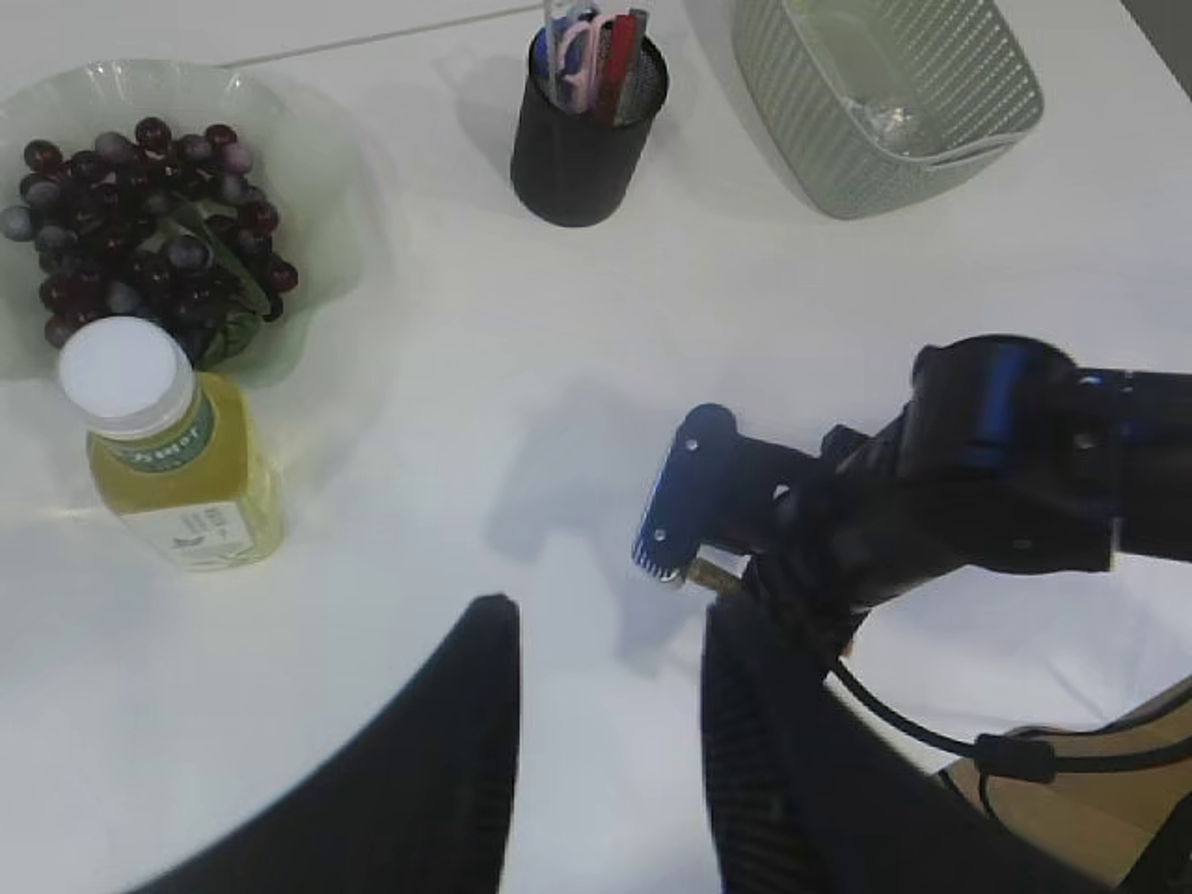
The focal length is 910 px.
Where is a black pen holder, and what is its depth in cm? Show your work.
Location: (572, 162)
Edges: (520, 118), (645, 138)
Size in the image = √((645 - 520)² + (138 - 118)²) = 127 px
Physical size ≈ 7.6 cm
Distance = focal length × physical size / size in the image = 910 × 7.6 / 127 = 54.5 cm
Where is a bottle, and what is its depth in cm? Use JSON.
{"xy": [179, 470], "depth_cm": 36.3}
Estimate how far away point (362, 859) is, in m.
0.065
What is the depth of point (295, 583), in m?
0.497
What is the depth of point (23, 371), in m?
0.461
